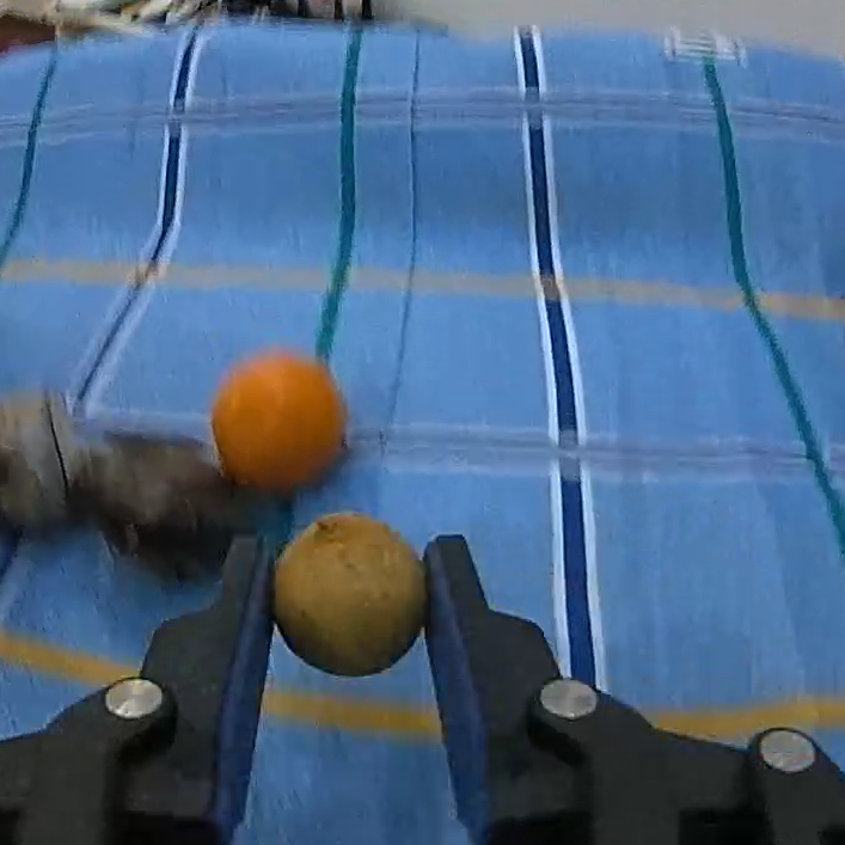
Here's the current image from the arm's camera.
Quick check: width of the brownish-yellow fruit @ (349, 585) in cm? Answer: 2.3
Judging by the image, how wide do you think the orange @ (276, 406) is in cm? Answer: 3.4
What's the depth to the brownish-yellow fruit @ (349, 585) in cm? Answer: 10.5
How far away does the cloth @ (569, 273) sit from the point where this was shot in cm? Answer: 25.9
